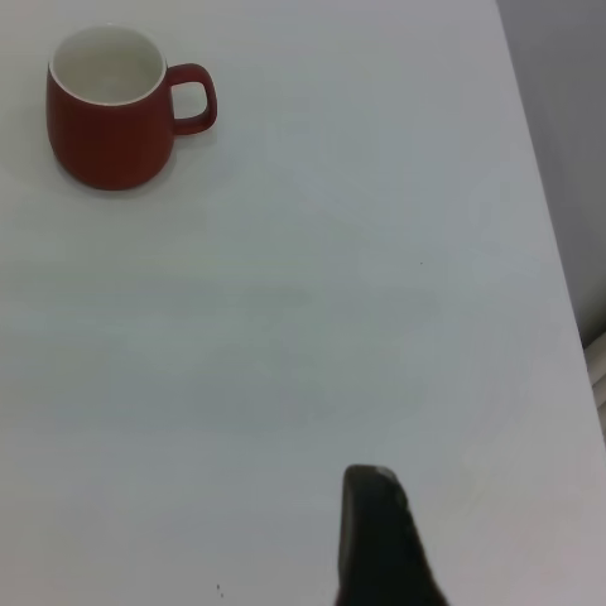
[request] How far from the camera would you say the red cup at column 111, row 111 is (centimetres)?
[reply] 52.3 cm
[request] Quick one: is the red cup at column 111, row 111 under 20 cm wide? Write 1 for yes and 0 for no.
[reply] 1
